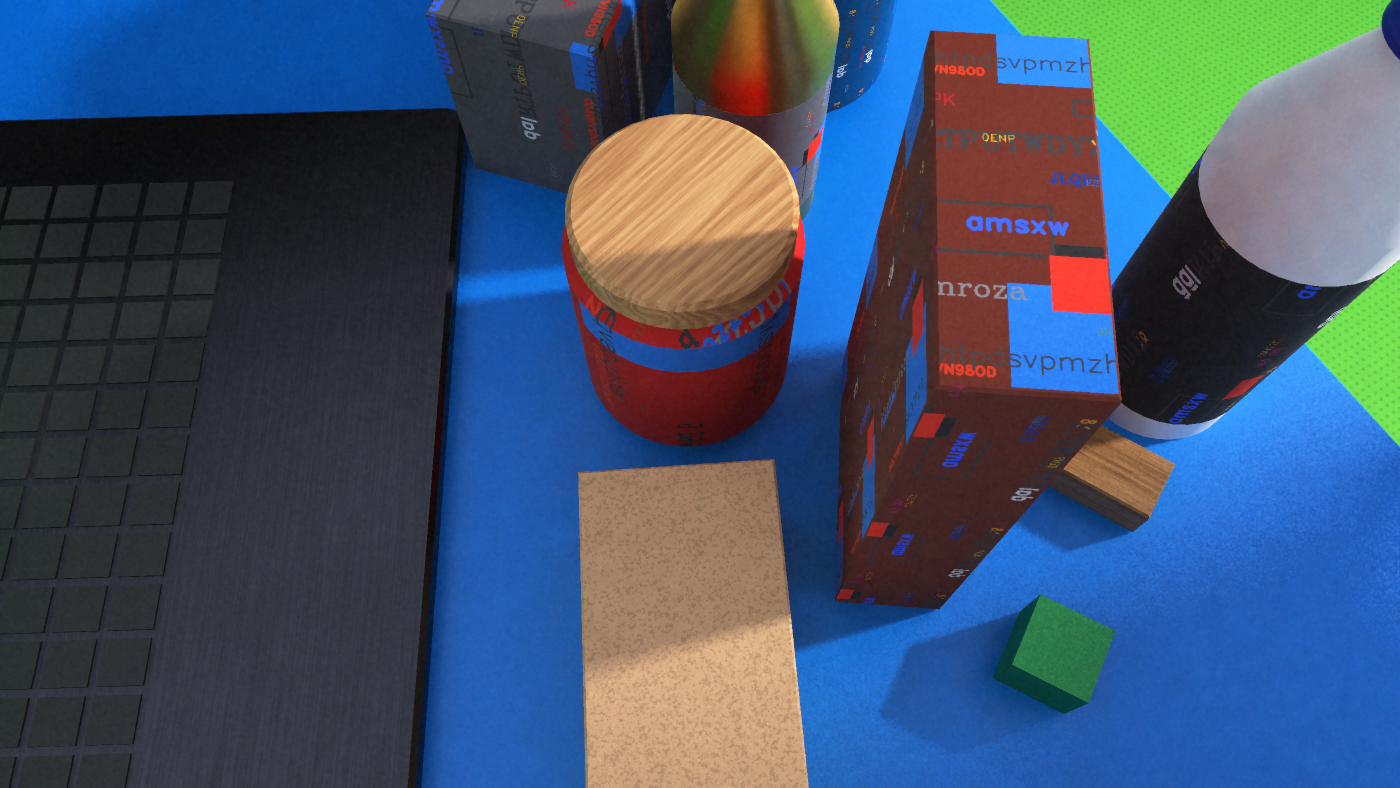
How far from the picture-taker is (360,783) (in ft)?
1.148

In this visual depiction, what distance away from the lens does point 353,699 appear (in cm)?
36.1

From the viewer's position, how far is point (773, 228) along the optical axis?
0.322 meters

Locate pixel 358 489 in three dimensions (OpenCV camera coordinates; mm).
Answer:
(-125, 35, 391)

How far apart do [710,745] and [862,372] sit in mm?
126

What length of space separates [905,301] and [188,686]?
274 millimetres

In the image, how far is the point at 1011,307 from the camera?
22.2 cm

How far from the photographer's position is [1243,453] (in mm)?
408

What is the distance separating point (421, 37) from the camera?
1.621 ft

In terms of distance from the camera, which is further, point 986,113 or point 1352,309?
point 1352,309

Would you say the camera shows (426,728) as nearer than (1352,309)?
Yes

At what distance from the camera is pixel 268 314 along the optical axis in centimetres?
42.1

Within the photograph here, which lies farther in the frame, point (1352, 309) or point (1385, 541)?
point (1352, 309)

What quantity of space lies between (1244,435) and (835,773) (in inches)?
8.05

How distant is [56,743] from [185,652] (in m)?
0.047

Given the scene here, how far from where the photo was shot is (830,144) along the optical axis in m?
0.468

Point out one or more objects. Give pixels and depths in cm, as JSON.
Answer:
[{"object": "box", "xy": [975, 317], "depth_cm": 22.1}]

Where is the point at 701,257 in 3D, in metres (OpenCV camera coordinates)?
(0.000, -0.041, 0.318)
